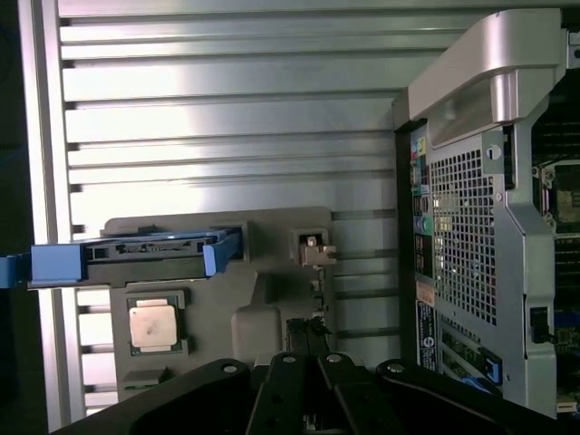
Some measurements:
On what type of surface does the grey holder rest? The grey holder rests on a ridged, silver metallic surface.
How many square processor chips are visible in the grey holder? One chip
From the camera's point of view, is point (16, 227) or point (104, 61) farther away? point (16, 227)
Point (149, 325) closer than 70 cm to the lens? yes
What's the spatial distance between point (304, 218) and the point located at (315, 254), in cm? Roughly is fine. 12
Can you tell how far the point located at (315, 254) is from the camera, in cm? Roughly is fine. 23
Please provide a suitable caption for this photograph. A robot gripper is positioned above a workspace with an open computer case and a grey holder containing computer parts.
